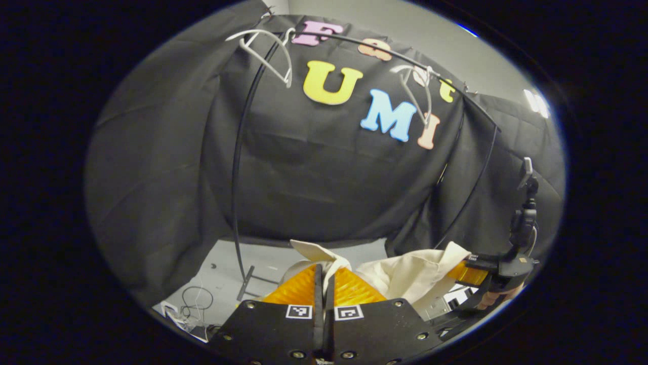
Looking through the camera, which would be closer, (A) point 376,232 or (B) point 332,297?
(B) point 332,297

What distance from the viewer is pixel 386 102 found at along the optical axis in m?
0.810

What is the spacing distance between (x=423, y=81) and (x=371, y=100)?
0.518m

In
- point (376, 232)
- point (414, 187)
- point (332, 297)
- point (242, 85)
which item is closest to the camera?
point (332, 297)

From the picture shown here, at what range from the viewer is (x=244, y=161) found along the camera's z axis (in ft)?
2.971

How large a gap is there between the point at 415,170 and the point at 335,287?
1.229m

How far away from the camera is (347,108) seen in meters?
0.830

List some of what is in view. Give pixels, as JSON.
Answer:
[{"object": "cream garment", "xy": [405, 271]}, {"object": "black rail", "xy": [385, 50]}]

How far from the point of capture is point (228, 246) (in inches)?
45.78

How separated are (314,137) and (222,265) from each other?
130.5cm

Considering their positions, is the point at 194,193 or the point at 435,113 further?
the point at 435,113

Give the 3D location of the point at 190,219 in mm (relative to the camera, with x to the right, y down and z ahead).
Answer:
(-852, 247, 749)

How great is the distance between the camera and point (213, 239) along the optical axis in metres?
1.045

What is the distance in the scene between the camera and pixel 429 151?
40.73 inches

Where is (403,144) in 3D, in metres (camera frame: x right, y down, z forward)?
(0.535, -0.314, 0.973)

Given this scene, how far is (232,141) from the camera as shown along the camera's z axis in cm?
82.4

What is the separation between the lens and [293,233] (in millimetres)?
1278

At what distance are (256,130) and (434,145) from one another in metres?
1.273
